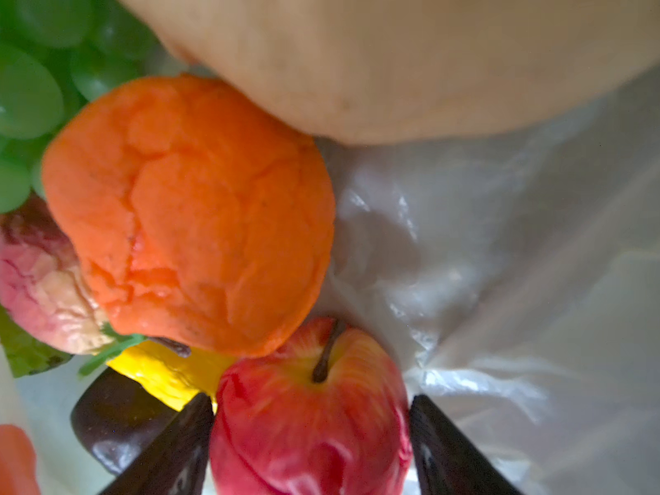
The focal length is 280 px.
**what's the real distance pixel <293, 376> to pixel <604, 191>
[a] 9.6 centimetres
[b] 6.2 centimetres**
a

**3.5 centimetres — is pixel <260, 409> closer than that to the camera?
[a] Yes
[b] No**
b

**Please tell me the depth of pixel <514, 277> as seen from the camera.
[a] 13.6 centimetres
[b] 5.9 centimetres
[c] 20.5 centimetres
[d] 9.0 centimetres**
d

**which is nearer, pixel <52, 361> or pixel <358, 249>
[a] pixel <52, 361>
[b] pixel <358, 249>**
b

